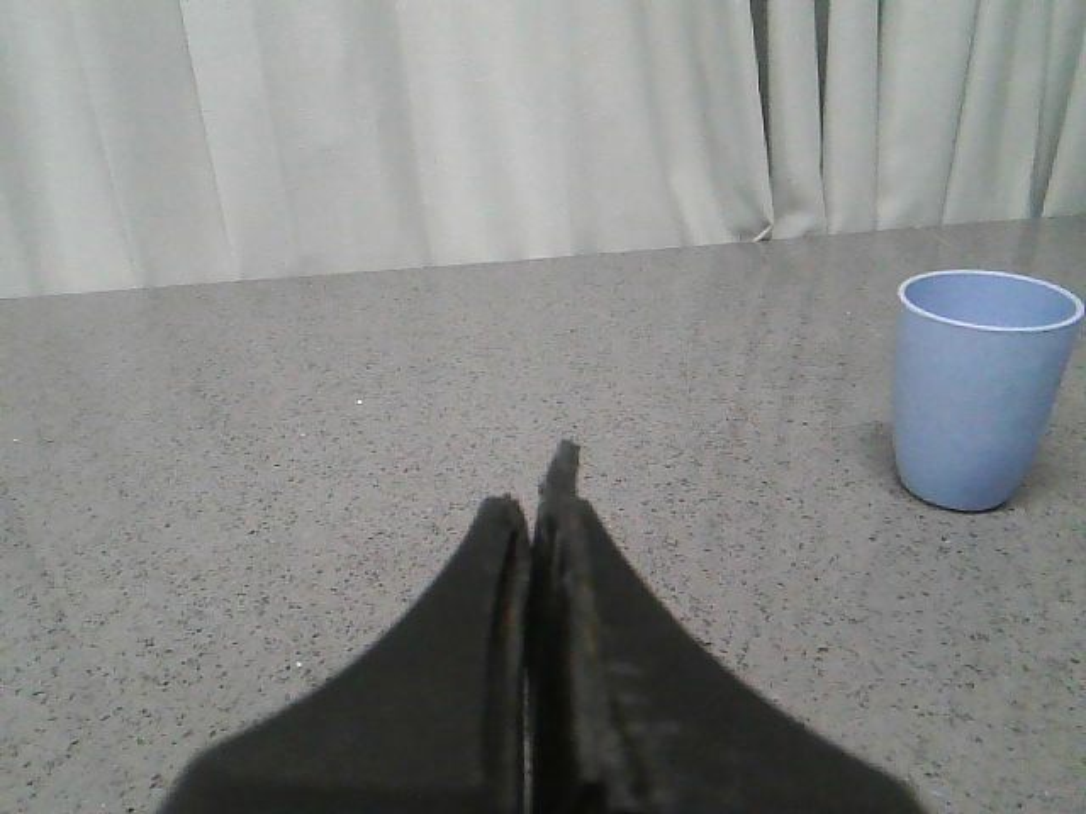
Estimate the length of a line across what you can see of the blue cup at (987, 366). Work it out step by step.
Actual span: about 12.1 cm
Endpoints: (980, 510), (993, 272)
Span in the image = sqrt((993 - 980)^2 + (510 - 272)^2) = 238 px
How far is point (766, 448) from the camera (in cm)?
48.4
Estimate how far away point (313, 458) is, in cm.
50.3
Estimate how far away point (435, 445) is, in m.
0.51
